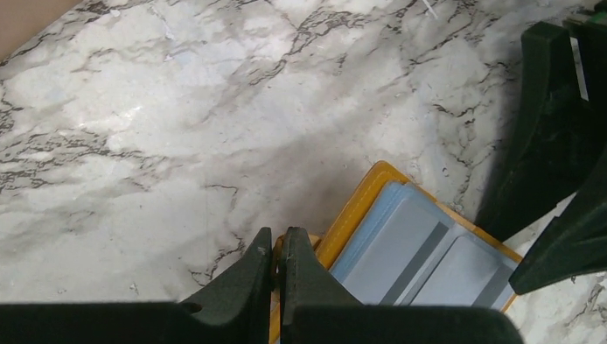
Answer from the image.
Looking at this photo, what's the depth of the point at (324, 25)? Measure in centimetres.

19.0

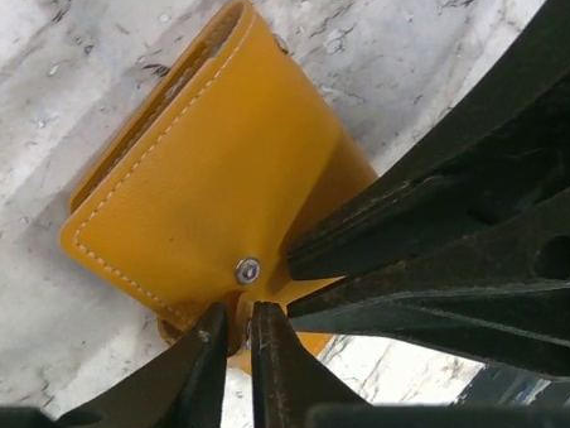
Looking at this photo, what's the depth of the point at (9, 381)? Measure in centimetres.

14.6

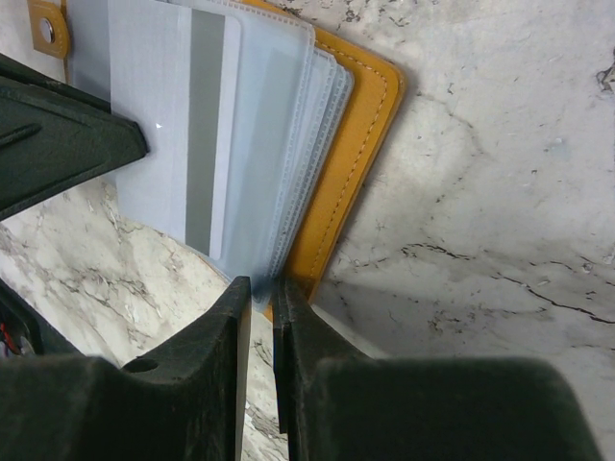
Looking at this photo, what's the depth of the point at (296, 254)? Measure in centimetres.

14.1

